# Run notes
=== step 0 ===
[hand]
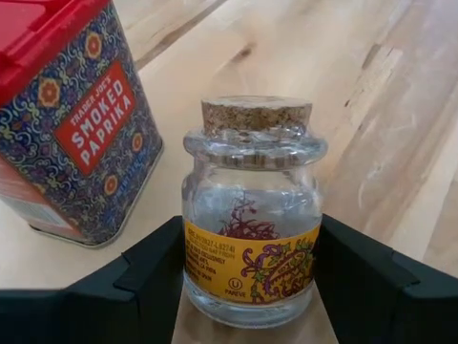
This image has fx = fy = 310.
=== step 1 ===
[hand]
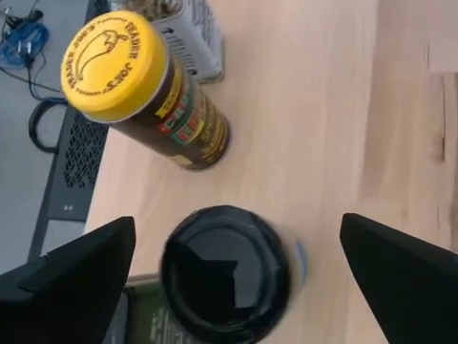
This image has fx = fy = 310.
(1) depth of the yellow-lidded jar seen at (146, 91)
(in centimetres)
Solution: Looks like 12.6 centimetres.
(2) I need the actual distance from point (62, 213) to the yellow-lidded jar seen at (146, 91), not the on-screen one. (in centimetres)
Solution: About 58.1 centimetres apart.
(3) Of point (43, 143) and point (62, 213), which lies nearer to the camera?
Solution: Going with point (62, 213).
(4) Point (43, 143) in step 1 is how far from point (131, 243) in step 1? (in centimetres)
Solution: That's roughly 160.0 centimetres.
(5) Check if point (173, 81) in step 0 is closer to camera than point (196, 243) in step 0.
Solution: No
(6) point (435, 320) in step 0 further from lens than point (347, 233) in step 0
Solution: No
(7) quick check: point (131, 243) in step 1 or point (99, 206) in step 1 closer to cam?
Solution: Point (131, 243) in step 1 is closest.
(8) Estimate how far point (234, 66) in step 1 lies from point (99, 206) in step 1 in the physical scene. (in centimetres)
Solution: Best guess: 15.1 centimetres.
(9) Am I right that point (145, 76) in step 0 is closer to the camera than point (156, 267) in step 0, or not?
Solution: No
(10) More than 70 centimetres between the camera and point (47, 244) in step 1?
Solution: Yes
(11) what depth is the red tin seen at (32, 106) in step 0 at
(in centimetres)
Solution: It's 7.6 centimetres away.
